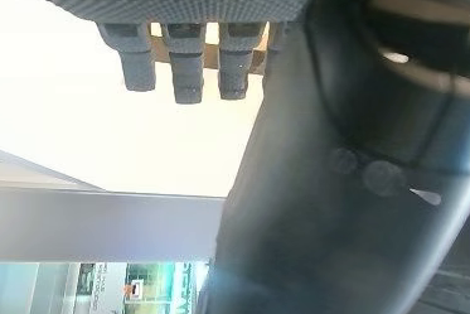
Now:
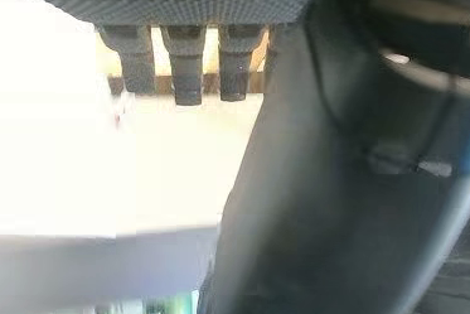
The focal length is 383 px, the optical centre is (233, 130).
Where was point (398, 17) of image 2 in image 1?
on the gripper
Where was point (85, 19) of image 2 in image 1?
on the gripper
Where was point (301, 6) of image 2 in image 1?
on the gripper
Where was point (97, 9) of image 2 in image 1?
on the gripper
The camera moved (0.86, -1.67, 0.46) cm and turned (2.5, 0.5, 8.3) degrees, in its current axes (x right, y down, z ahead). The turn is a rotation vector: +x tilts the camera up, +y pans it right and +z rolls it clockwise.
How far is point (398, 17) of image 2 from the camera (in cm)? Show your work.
In image 1: it moves with the camera, so can't triangulate
Depth ≈ 5.2 cm
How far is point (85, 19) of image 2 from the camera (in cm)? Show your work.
In image 1: it moves with the camera, so can't triangulate
Depth ≈ 6.8 cm
